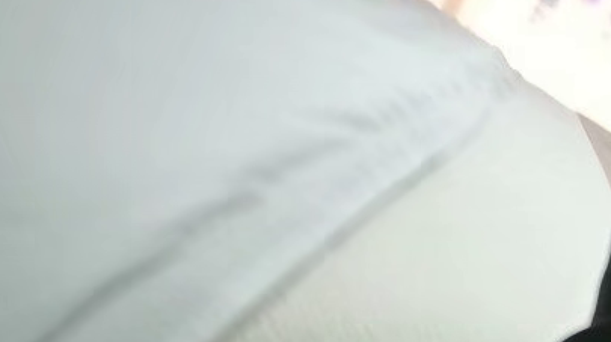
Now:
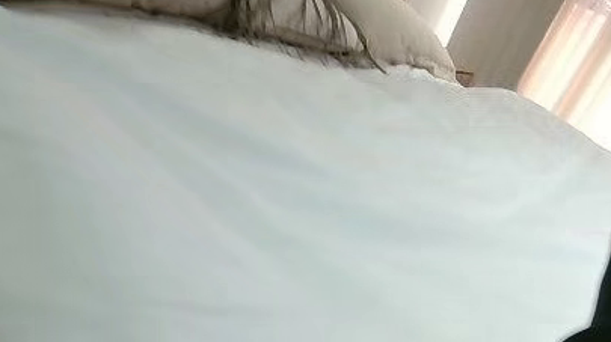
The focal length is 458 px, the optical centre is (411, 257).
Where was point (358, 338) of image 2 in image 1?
out of view
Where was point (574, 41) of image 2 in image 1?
out of view
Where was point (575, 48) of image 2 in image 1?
out of view
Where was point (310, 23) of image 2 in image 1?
out of view
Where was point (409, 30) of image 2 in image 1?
out of view
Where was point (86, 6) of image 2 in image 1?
out of view
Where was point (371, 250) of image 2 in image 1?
out of view
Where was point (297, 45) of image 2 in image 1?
out of view
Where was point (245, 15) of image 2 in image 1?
out of view
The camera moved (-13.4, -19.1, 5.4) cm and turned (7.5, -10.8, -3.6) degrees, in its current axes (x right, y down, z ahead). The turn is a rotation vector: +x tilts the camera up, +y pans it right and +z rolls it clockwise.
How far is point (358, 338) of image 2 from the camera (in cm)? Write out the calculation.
Same point in image 1: out of view, so can't triangulate
Depth ≈ 27.2 cm
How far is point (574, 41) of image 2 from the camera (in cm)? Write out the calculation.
Same point in image 1: out of view, so can't triangulate
Depth ≈ 256.0 cm
